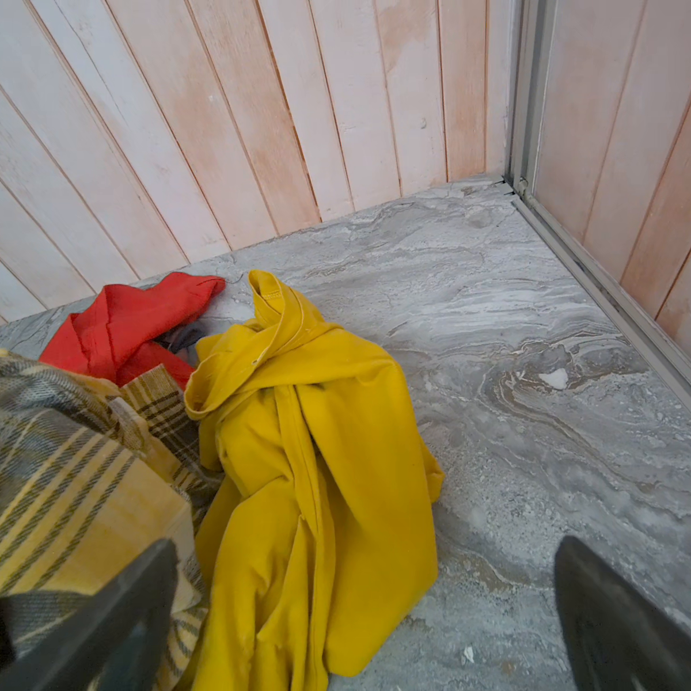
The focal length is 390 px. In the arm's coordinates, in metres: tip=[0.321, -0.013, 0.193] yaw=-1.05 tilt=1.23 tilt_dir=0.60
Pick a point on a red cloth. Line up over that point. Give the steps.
Red cloth: pixel (100, 344)
Spot straight below the gripper: (431, 652)
Offset right in the image ≈ -0.269 m
Offset up in the image ≈ 0.214 m
Image right, in the arm's axes = (cos(yaw), sin(yaw)) = (cos(-1.05), sin(-1.05)) = (0.498, -0.867)
Image up, in the arm's axes = (-sin(yaw), cos(yaw)) = (0.867, 0.498)
Move = offset right × image right + offset up × image up = -0.269 × (0.498, -0.867) + 0.214 × (0.867, 0.498) = (0.052, 0.340) m
Goal = tip + move = (0.321, -0.013) + (0.052, 0.340) = (0.373, 0.327) m
Distance to move = √(0.052² + 0.340²) = 0.344 m
Lined up to begin with (within 0.02 m)? 0.344 ≥ 0.02, so no
